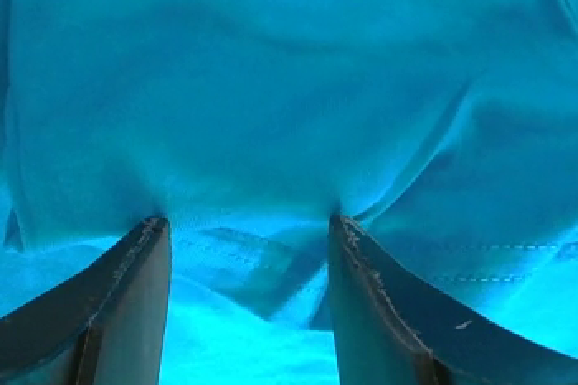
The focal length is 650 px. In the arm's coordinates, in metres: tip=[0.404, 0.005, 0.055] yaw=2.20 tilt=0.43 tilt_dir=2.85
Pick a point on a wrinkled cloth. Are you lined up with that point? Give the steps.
Wrinkled cloth: pixel (284, 0)
Going straight down, the gripper lands at: (224, 190)
Offset right in the picture ≈ 0.021 m
Offset up in the picture ≈ 0.041 m
Picture right, in the arm's axes = (cos(yaw), sin(yaw)) = (cos(2.20), sin(2.20)) = (-0.589, 0.808)
Picture up, in the arm's axes = (-sin(yaw), cos(yaw)) = (-0.808, -0.589)
Move = offset right · picture right + offset up · picture up = 0.021 · (-0.589, 0.808) + 0.041 · (-0.808, -0.589) = (-0.045, -0.007) m
Goal = tip + move = (0.404, 0.005) + (-0.045, -0.007) = (0.359, -0.002) m
Length of the move = √((-0.045)² + (-0.007)²) = 0.046 m
Lined up (within 0.02 m)? 0.046 ≥ 0.02, so no
